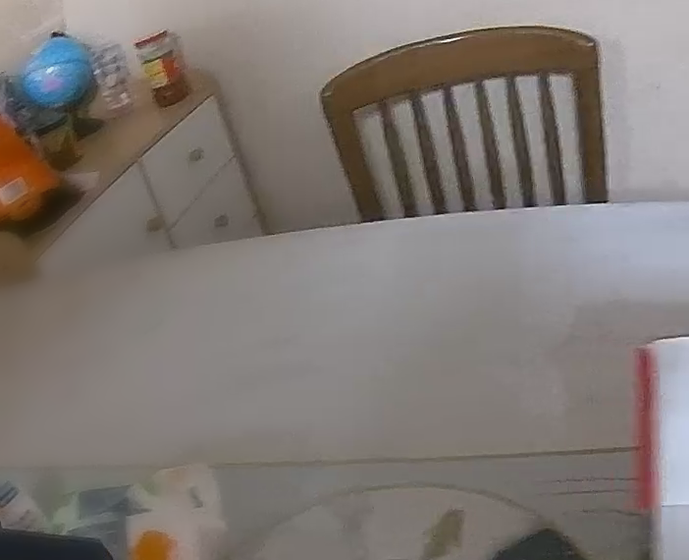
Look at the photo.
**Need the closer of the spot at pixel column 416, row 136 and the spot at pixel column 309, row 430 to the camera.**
the spot at pixel column 309, row 430

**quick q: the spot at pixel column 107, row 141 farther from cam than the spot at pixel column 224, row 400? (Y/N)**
Y

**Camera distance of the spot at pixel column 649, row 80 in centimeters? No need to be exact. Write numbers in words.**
one hundred fifteen centimetres

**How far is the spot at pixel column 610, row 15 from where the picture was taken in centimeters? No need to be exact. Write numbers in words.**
one hundred eleven centimetres

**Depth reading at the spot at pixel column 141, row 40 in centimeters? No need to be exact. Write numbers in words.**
one hundred twenty-seven centimetres

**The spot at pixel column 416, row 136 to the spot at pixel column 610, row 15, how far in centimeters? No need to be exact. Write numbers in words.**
thirty-nine centimetres

